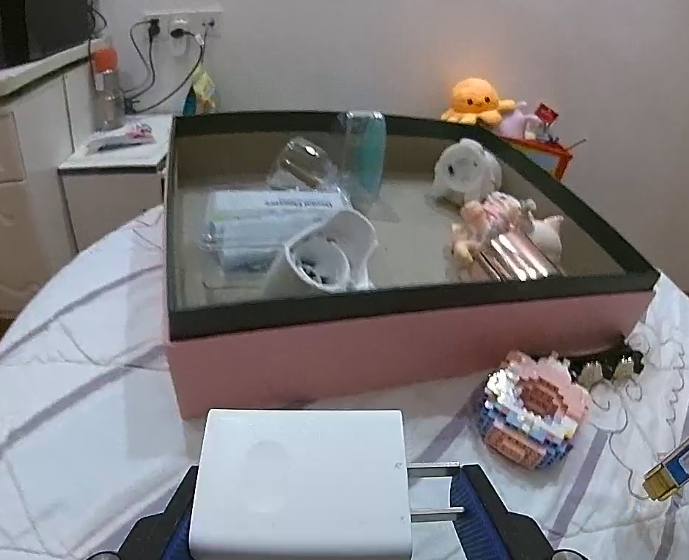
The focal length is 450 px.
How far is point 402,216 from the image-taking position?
0.34 m

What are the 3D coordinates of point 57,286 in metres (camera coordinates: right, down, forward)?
(-0.172, -0.002, 0.234)

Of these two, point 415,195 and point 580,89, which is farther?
point 580,89

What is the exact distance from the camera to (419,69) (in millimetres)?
1268

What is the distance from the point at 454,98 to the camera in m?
1.21

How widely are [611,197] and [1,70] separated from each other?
201.0 cm

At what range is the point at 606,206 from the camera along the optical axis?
1.52 metres

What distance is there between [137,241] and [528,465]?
0.27 meters

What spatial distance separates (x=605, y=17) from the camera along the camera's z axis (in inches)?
43.47

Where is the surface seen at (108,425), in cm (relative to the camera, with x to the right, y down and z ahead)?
(-10.1, 5.9, 16.6)

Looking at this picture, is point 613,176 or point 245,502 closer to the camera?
point 245,502

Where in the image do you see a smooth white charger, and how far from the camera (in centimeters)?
(302,491), 8.9 centimeters

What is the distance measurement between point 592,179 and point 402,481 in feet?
5.54

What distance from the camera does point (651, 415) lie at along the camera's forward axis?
0.708 feet

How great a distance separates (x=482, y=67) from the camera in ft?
4.13

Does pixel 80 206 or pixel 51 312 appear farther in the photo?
pixel 80 206

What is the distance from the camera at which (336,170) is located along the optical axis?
31.8 centimetres

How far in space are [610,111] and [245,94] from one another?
1.21 metres
